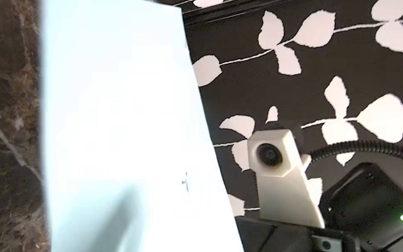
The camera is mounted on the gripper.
Query: depth of the surface at (290, 141)
1. 22.3 centimetres
2. 11.3 centimetres
Result: 1.
Query: Is the surface at (305, 247) less than 41 centimetres from the camera?
1. Yes
2. No
Result: 1.
Query: Any idea how far the surface at (305, 247) is from the surface at (9, 66)?
1. 23.7 centimetres
2. 105.5 centimetres
3. 50.0 centimetres
Result: 1.
Query: Taking 100 centimetres as the threshold, is the surface at (330, 5) beyond it from the camera?
1. Yes
2. No
Result: 2.
Query: How far is the surface at (303, 168) from where the picture was taken?
1. 35.9 centimetres
2. 23.2 centimetres
Result: 2.
Query: Can you tell me whether the surface at (12, 40) or the surface at (316, 131) is closer to the camera?
1. the surface at (12, 40)
2. the surface at (316, 131)
Result: 1.
Query: How far does the camera sit from the surface at (9, 66)?
1. 34.8 centimetres
2. 17.4 centimetres
Result: 2.
